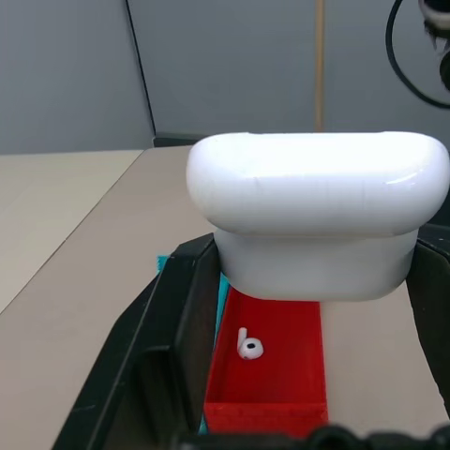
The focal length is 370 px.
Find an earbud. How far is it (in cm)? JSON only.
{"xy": [249, 347], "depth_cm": 25.5}
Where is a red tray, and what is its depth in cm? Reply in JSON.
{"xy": [272, 393], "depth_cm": 23.3}
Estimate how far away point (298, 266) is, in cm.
8.9
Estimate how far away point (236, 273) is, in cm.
9.2
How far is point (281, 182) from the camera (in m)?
0.07
